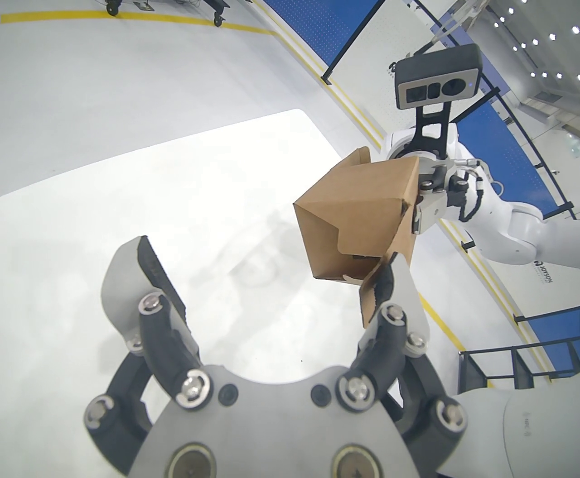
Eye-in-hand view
### Please identify which of the tabletop at column 159, row 204 and the carton at column 358, row 218 is nearest the camera. Tell me briefly.
The carton, it seems.

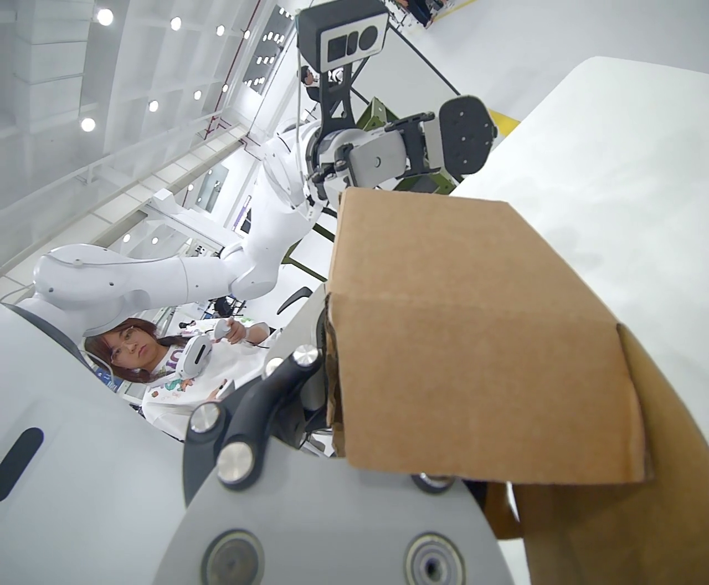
### Please identify which of point column 140, row 149 and the carton at column 469, row 343 is nearest the camera. Tell me briefly.
The carton at column 469, row 343, it seems.

